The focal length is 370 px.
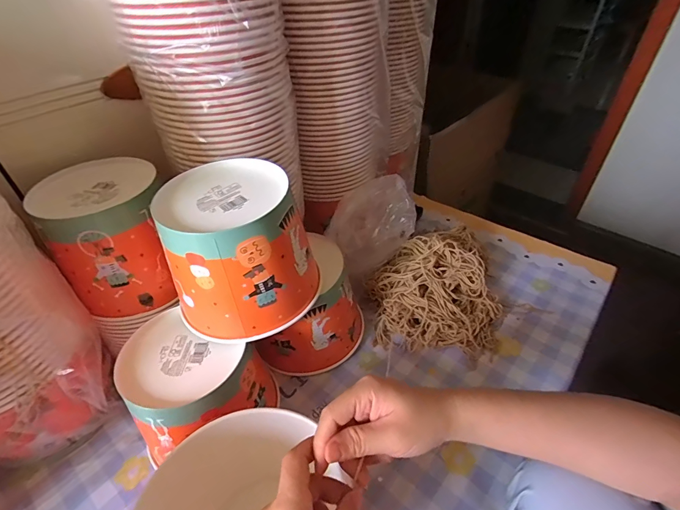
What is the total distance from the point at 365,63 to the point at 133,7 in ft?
0.892

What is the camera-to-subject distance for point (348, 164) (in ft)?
1.883

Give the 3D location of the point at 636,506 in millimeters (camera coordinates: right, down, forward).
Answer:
(235, 199, 290)

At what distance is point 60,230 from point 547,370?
0.616m

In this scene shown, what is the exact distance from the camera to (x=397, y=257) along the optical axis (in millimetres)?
598

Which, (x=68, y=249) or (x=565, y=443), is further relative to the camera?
(x=68, y=249)

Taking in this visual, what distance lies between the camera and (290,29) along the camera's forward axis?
43.8 centimetres

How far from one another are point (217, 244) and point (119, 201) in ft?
0.574

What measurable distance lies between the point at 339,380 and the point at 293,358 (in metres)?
0.072

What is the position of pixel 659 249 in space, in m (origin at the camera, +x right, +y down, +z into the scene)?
(1.899, -0.031, 2.176)

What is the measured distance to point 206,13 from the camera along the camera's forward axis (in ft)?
1.071

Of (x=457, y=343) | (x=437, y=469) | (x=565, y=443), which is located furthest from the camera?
(x=457, y=343)

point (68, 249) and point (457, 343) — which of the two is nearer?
point (68, 249)

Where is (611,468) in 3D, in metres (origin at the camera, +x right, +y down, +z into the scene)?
(0.212, 0.166, 0.285)

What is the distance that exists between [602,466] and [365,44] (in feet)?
1.654

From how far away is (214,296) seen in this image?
35.3cm

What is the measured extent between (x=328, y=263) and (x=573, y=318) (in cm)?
40.9

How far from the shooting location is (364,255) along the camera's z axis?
561 mm

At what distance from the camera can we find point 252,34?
0.347m

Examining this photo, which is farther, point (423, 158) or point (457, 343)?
point (423, 158)

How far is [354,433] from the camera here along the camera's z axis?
0.850ft

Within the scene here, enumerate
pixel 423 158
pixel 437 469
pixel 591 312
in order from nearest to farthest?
1. pixel 437 469
2. pixel 591 312
3. pixel 423 158

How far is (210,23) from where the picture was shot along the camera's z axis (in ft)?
1.087
